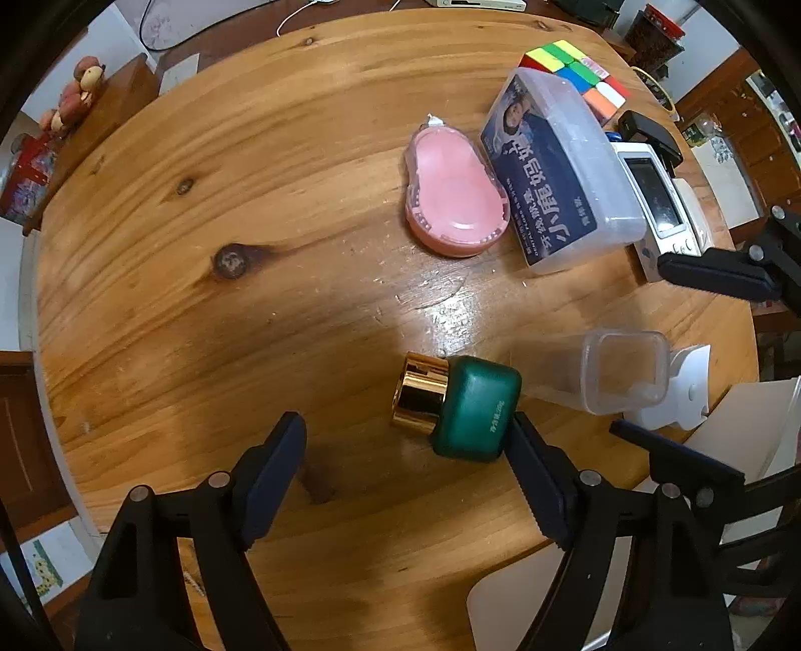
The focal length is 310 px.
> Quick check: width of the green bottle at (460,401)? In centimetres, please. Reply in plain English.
The width of the green bottle at (460,401) is 4.0 cm.
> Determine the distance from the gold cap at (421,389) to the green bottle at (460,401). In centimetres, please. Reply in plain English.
The 3D distance between the gold cap at (421,389) and the green bottle at (460,401) comes to 1.3 cm.
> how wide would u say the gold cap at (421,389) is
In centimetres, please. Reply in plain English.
The breadth of the gold cap at (421,389) is about 1.6 cm.
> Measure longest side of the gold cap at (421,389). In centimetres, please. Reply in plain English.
Physically, the gold cap at (421,389) is about 2.6 cm in length.
